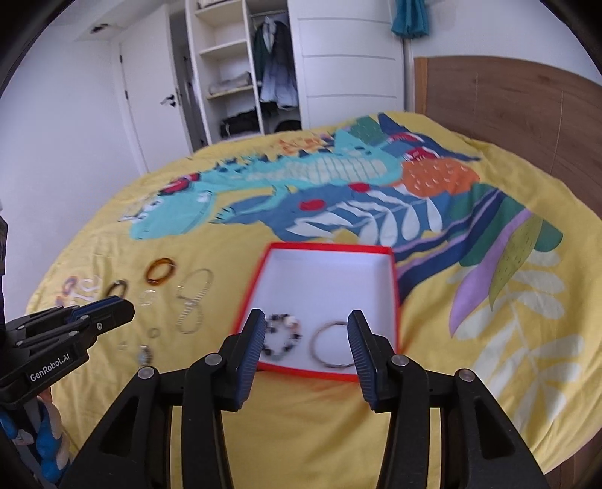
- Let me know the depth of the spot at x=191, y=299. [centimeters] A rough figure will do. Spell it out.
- thirty-seven centimetres
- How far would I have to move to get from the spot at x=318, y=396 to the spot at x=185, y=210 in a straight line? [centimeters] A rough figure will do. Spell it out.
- sixty-two centimetres
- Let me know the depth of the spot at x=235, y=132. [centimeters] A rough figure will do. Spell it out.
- one hundred fifty-one centimetres
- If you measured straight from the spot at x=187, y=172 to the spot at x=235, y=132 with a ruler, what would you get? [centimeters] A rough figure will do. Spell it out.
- eighty-three centimetres
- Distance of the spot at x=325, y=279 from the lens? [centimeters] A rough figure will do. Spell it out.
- thirty-seven centimetres
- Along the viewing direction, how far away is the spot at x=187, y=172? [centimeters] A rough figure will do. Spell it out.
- ninety centimetres
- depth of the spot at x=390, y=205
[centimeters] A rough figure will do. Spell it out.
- fifty centimetres
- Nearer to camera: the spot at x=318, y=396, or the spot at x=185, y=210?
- the spot at x=318, y=396
